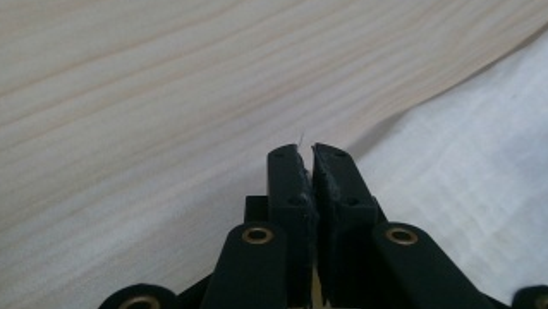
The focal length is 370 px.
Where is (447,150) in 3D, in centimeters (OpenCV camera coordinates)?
(6.9, -0.2, 14.8)

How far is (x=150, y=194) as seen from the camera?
5.20 inches

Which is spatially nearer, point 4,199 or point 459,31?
point 4,199

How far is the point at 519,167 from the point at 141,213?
0.14 m

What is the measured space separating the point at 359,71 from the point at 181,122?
7.9cm

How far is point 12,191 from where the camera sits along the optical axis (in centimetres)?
12.9

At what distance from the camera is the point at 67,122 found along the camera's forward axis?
0.14 metres

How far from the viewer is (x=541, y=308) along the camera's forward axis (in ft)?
0.18

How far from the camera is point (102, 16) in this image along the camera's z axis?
0.17m

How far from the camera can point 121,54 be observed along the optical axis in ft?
0.52

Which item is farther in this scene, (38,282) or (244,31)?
(244,31)

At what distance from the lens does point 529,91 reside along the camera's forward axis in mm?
163

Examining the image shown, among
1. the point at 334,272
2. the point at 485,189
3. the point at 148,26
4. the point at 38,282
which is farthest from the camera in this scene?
the point at 148,26

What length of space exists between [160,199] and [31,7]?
113 millimetres

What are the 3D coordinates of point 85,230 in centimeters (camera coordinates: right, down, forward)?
(-6.4, 2.6, 12.5)

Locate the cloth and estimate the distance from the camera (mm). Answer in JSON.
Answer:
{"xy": [528, 170], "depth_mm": 146}

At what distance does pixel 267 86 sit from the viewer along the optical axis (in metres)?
0.15

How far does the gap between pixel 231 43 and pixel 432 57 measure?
91 mm
